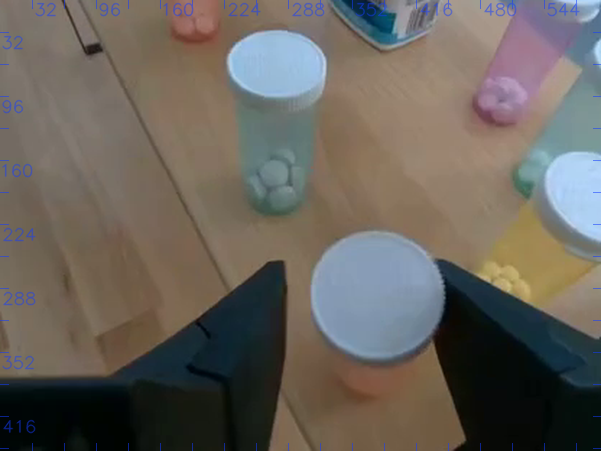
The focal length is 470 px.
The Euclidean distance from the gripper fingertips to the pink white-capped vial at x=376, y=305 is 0.02 metres.
